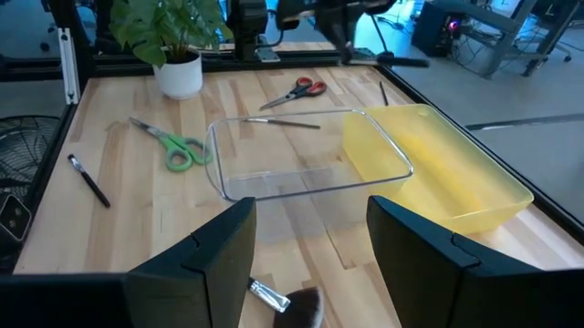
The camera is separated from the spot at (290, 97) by 66.7 centimetres.
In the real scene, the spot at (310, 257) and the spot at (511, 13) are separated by 383.0 centimetres, point to point.
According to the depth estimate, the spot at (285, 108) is 63.8 centimetres from the camera.
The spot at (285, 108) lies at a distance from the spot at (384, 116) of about 20.6 centimetres.
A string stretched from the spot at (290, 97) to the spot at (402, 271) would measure 61.3 centimetres.
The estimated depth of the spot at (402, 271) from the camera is 8.1 centimetres.
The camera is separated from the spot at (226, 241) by 7.2 centimetres.
